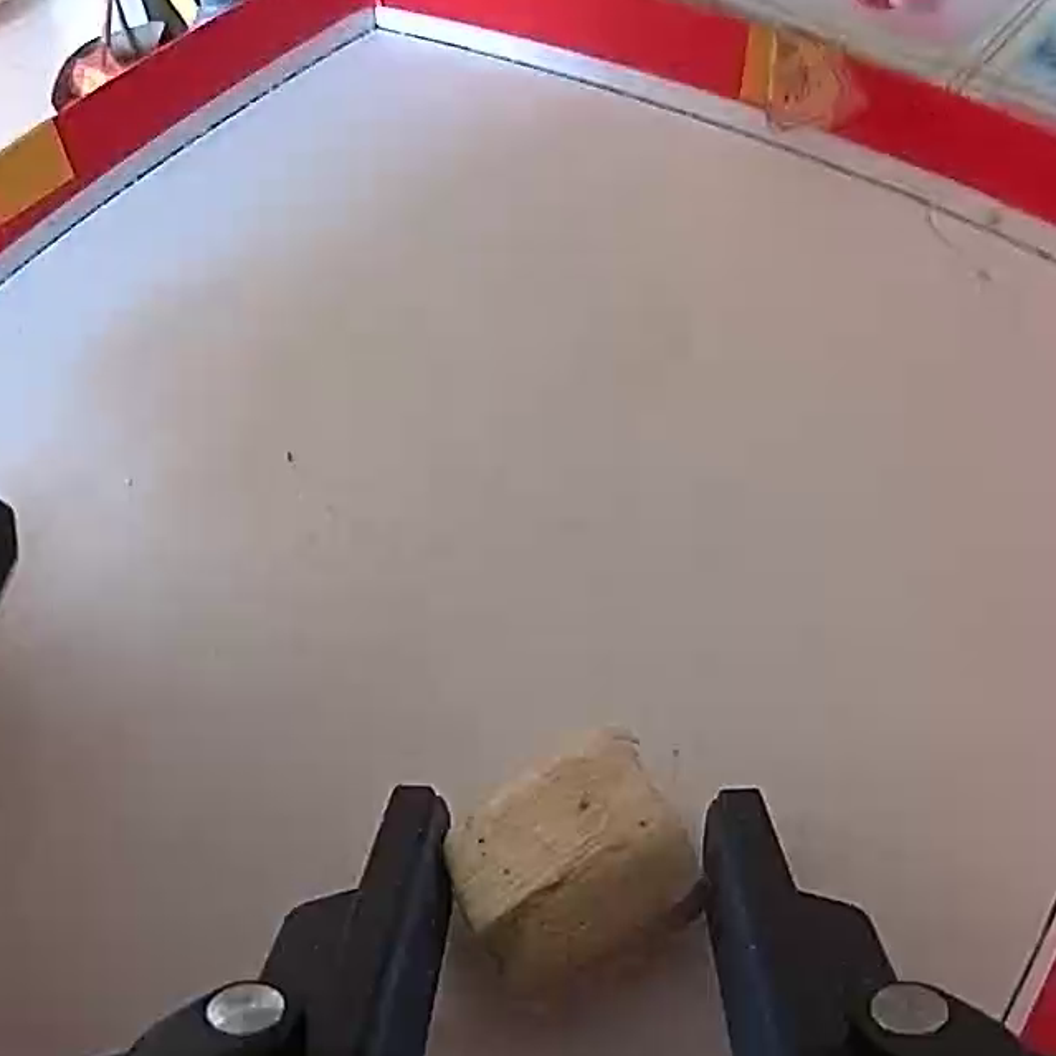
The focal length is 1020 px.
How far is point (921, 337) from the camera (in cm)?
19.0
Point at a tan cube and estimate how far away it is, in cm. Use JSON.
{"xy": [572, 875], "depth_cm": 10.4}
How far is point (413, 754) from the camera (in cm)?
14.1
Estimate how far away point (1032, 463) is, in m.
0.171
